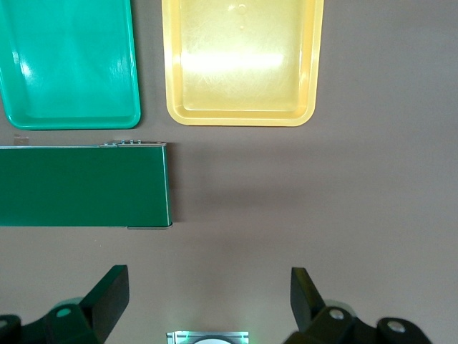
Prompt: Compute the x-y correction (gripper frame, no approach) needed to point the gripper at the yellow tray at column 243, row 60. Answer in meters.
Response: 0.037 meters right / 0.222 meters up

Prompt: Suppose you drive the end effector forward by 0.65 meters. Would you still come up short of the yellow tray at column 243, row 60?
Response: nope

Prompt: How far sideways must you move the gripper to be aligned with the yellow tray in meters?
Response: 0.037 meters right

